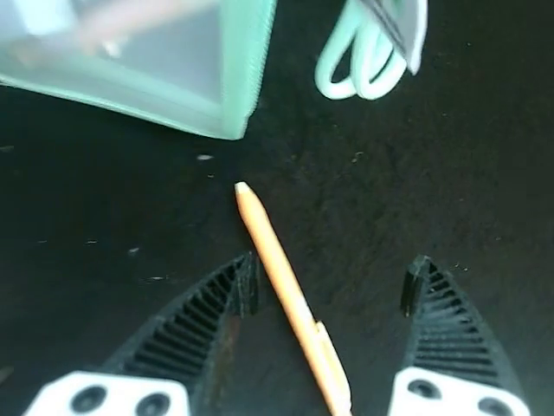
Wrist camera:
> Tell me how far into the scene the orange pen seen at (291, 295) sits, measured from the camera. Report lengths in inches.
8.6
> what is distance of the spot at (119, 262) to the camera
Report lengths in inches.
8.4
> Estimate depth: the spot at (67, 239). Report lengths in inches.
8.3
